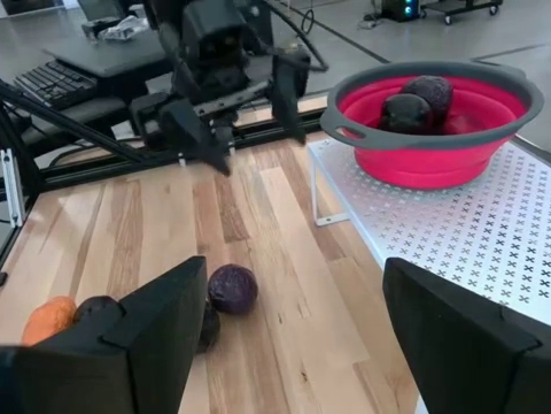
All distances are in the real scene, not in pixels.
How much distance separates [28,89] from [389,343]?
1.176m

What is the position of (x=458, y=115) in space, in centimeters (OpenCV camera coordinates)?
(20.8, -10.4, 43.1)

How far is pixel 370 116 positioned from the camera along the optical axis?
0.470 meters

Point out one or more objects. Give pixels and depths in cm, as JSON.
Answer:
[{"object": "keyboard", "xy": [54, 79], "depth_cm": 105.7}]

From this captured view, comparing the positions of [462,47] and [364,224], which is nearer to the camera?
[364,224]

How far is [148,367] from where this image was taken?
65 millimetres

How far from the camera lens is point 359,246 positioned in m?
0.538

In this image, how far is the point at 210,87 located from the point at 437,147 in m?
0.214

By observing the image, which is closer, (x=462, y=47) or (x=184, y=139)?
(x=184, y=139)

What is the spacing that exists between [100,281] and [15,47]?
564.1 cm

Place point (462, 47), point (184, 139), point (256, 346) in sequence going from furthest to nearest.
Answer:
1. point (462, 47)
2. point (256, 346)
3. point (184, 139)

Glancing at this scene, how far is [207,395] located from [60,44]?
134.5cm

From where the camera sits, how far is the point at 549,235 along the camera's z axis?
0.332 meters

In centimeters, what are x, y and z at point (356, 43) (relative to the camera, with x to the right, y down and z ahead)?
(87.5, -178.2, 407.1)

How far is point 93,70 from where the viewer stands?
0.954 metres

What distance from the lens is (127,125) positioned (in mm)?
1023

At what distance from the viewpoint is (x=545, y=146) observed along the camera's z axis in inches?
85.74

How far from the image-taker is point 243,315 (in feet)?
1.519
